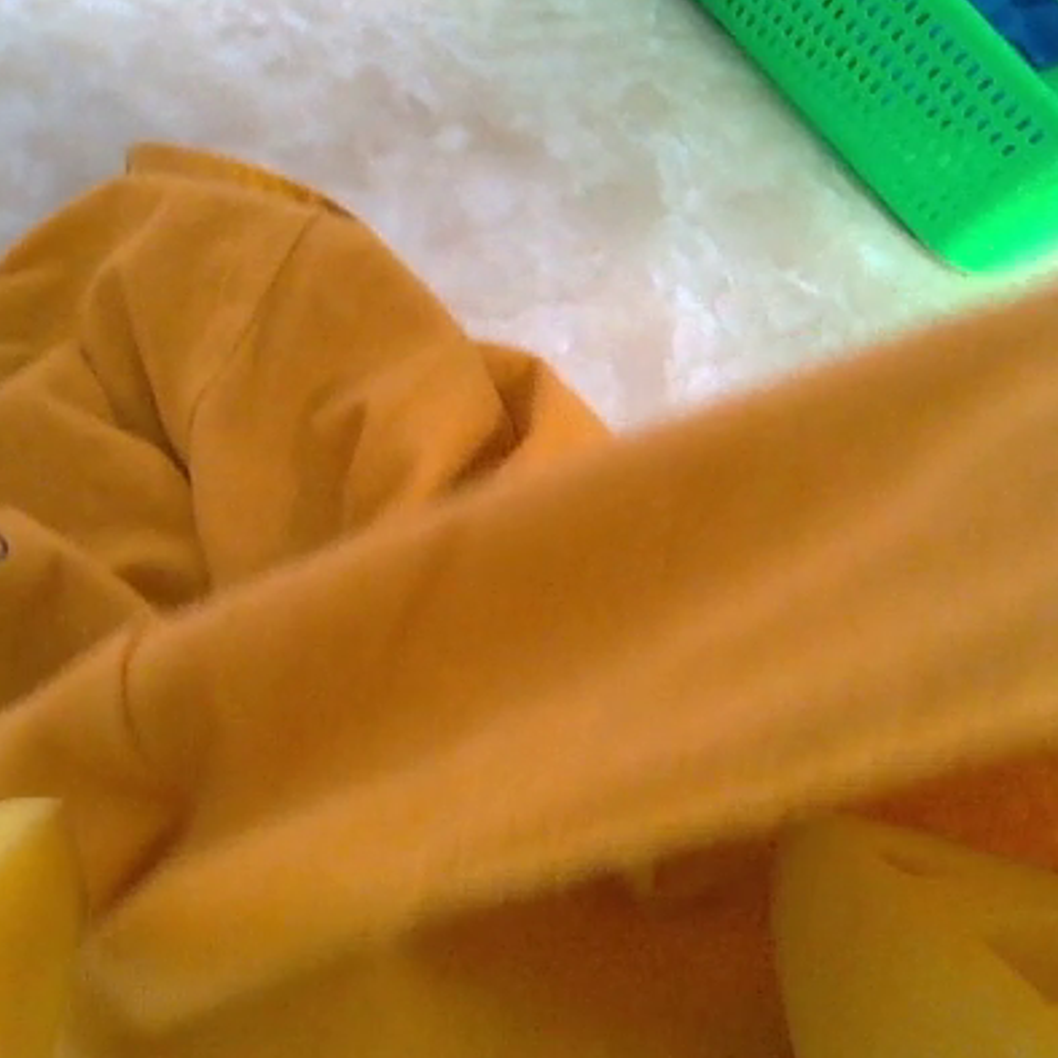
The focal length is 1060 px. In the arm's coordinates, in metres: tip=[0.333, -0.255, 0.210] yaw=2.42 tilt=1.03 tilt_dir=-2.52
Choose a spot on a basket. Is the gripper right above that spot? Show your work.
Basket: at (1000, 162)
Spot straight below the gripper: (426, 858)
Error right in the picture ≈ 0.289 m
Error up in the picture ≈ 0.305 m
Picture right, in the arm's axes = (cos(yaw), sin(yaw)) = (cos(2.42), sin(2.42)) = (-0.751, 0.661)
Picture up, in the arm's axes = (-sin(yaw), cos(yaw)) = (-0.661, -0.751)
Move = error right × picture right + error up × picture up = 0.289 × (-0.751, 0.661) + 0.305 × (-0.661, -0.751) = (-0.419, -0.038) m
Goal = tip + move = (0.333, -0.255) + (-0.419, -0.038) = (-0.086, -0.293) m
Distance to move = √((-0.419)² + (-0.038)²) = 0.421 m
Lined up (within 0.02 m)? 0.421 ≥ 0.02, so no
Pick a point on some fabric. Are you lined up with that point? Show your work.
Fabric: at (151, 465)
Spot straight below the gripper: (426, 858)
Error right in the picture ≈ -0.019 m
Error up in the picture ≈ 0.122 m
Picture right, in the arm's axes = (cos(yaw), sin(yaw)) = (cos(2.42), sin(2.42)) = (-0.751, 0.661)
Picture up, in the arm's axes = (-sin(yaw), cos(yaw)) = (-0.661, -0.751)
Move = error right × picture right + error up × picture up = -0.019 × (-0.751, 0.661) + 0.122 × (-0.661, -0.751) = (-0.066, -0.104) m
Goal = tip + move = (0.333, -0.255) + (-0.066, -0.104) = (0.267, -0.359) m
Distance to move = √((-0.066)² + (-0.104)²) = 0.123 m
Lined up (within 0.02 m)? 0.123 ≥ 0.02, so no
